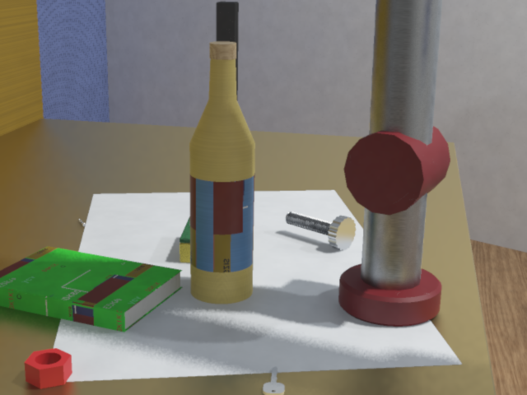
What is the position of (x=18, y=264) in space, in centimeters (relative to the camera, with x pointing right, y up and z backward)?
(-30.2, -8.3, -101.1)

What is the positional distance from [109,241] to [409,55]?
530mm

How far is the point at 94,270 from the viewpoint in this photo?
39.27 inches

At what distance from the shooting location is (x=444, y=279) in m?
1.055

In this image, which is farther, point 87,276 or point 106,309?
point 87,276

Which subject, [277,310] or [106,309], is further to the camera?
[277,310]

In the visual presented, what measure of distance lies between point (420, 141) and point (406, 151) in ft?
0.098

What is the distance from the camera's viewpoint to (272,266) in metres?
1.086

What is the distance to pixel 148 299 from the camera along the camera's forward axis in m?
0.937

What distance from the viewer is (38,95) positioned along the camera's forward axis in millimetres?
1971

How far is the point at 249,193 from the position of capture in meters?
0.947

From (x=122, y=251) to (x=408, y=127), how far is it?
45.8cm

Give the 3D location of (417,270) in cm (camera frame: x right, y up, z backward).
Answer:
(17.5, -8.3, -93.3)

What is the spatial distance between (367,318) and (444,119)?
9.325ft

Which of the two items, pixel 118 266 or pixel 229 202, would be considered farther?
pixel 118 266

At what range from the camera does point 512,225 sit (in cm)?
354.9

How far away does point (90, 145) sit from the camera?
68.31 inches
